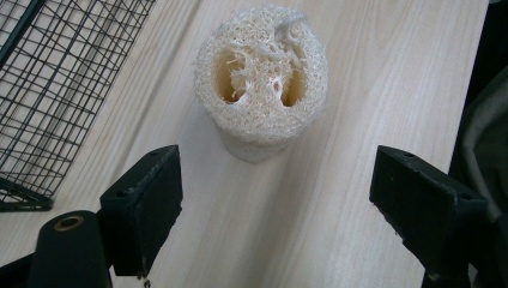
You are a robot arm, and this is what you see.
Depth comparison of the loofah at x=261, y=84 and the basket at x=41, y=90: the farther is the basket.
A grasp on the loofah at x=261, y=84 requires a jaw opening of about 5.7 centimetres.
